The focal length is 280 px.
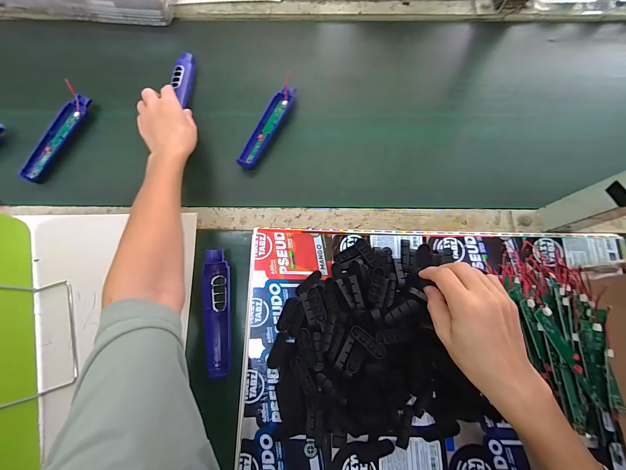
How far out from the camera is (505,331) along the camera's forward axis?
269 mm

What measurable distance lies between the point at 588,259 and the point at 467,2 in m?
0.533

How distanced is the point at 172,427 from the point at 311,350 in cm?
17.6

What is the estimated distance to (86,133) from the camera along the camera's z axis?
50.1 centimetres

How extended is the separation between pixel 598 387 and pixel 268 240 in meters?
0.462

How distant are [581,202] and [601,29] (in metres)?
0.530

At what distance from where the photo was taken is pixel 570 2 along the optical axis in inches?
21.84

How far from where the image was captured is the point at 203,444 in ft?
0.937

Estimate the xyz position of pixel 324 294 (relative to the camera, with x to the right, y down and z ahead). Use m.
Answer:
(0.017, 0.083, 0.395)

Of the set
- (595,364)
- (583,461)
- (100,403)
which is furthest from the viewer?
(595,364)

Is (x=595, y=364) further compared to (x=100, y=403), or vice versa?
(x=595, y=364)

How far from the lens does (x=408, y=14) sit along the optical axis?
571 millimetres

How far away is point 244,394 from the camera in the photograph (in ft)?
1.247

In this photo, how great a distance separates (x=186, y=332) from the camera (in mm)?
411

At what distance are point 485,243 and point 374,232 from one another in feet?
0.549

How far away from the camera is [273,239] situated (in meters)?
0.427

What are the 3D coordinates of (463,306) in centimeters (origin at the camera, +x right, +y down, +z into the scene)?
(14.7, 6.9, 27.6)

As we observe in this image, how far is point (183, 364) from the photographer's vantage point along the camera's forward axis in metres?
0.284

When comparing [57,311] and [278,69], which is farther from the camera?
[278,69]

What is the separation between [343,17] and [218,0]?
262mm

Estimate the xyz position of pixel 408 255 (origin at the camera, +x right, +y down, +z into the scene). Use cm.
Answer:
(14.0, 2.9, 41.3)

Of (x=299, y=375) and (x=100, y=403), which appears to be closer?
(x=100, y=403)

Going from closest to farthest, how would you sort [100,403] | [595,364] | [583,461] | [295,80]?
1. [100,403]
2. [583,461]
3. [595,364]
4. [295,80]
